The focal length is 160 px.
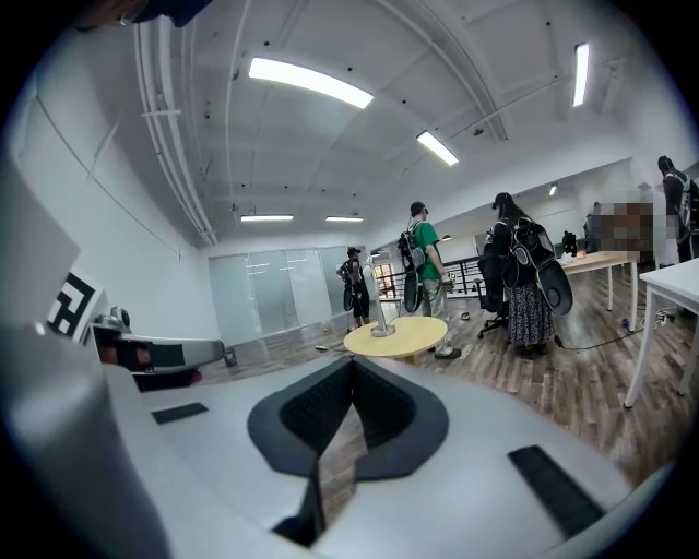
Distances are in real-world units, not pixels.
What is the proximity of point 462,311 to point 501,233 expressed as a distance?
2261 mm

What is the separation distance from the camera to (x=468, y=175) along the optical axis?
9.962 feet

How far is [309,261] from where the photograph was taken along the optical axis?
527.6 cm

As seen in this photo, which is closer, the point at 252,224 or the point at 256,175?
the point at 256,175

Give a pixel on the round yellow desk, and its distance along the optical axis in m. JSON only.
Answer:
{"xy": [398, 337], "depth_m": 0.811}

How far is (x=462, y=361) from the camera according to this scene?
1.396 metres

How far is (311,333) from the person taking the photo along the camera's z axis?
389.8 centimetres

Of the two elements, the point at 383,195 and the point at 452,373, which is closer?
the point at 452,373

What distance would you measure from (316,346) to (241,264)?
3193mm

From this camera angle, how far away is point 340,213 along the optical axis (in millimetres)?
5541

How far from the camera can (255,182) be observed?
3.381 metres

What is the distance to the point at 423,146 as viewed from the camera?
116.53 inches

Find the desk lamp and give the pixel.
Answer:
(382, 310)

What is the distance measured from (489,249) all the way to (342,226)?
521.2 centimetres

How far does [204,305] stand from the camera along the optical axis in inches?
134.24

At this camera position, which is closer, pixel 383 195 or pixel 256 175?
pixel 256 175

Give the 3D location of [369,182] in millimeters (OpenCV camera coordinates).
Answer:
(578, -2651, 4420)

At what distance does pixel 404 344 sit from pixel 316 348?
95.06 inches

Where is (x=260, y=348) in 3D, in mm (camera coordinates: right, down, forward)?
(-1948, 1635, 3170)
